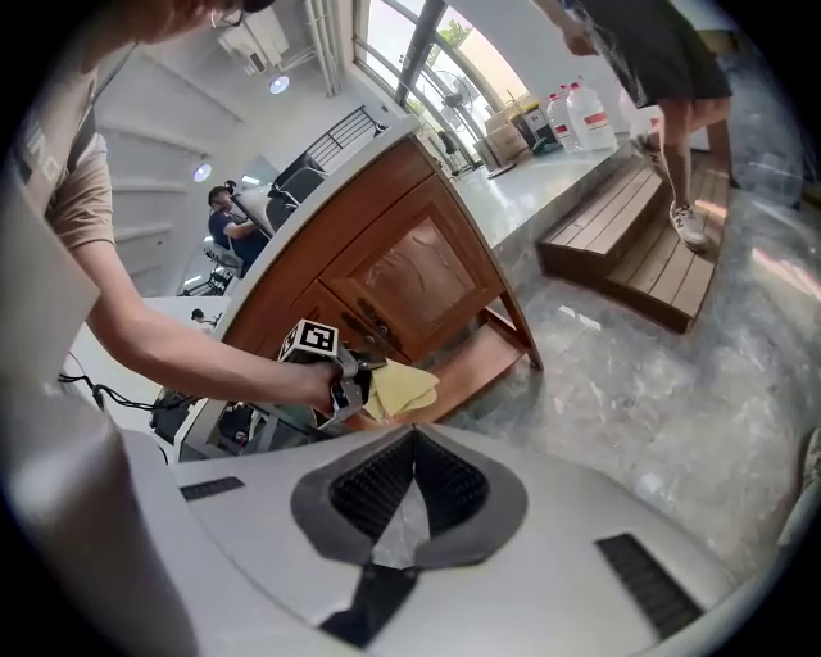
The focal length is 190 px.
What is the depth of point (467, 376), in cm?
64.1
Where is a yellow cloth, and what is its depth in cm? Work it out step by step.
Location: (400, 389)
Opposite edges: (397, 415), (408, 366)
Size in the image = sqrt((408 - 397)^2 + (415 - 366)^2) = 50 px
Real size: about 10.4 cm
Depth = focal length * real size / size in the image = 190 * 10.4 / 50 = 39.5 cm
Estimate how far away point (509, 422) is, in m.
0.567
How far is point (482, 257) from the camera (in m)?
0.363
